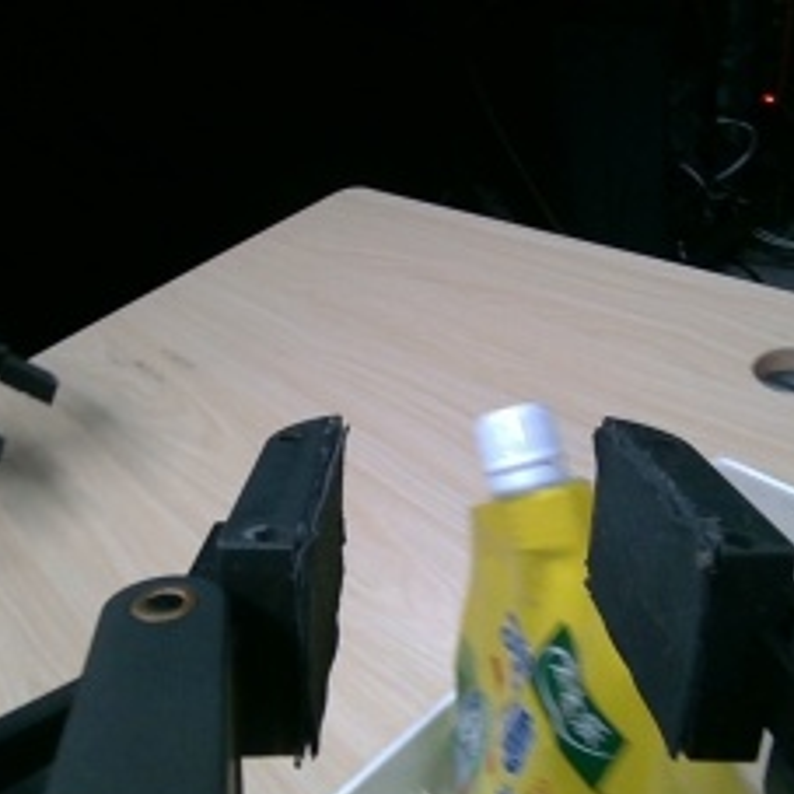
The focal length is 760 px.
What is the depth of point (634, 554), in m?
0.090
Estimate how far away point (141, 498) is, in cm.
51.3
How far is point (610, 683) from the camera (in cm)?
15.3
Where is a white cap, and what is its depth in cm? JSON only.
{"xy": [522, 452], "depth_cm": 18.8}
